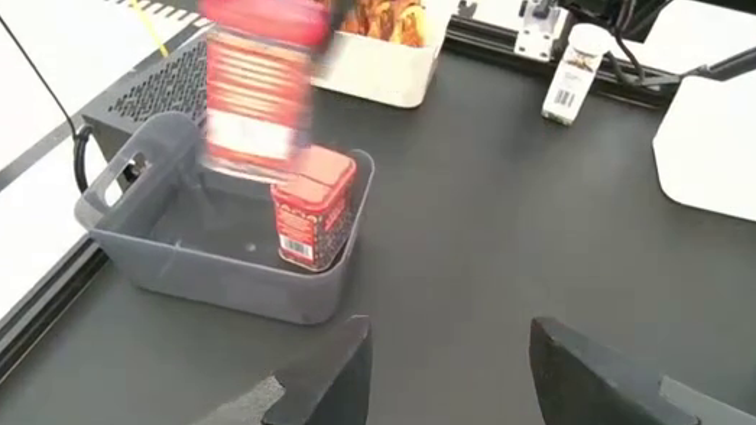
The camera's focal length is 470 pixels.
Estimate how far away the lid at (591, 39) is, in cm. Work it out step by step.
Actual size ≈ 4.4 cm
Edge pixels: (572, 33), (609, 45)
Apparent size = √((609 - 572)² + (45 - 33)²) = 39 px
Depth = focal length × actual size / apparent size = 470 × 4.4 / 39 = 53.0 cm
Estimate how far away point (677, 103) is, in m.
0.54
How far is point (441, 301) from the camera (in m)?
0.41
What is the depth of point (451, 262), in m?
0.44
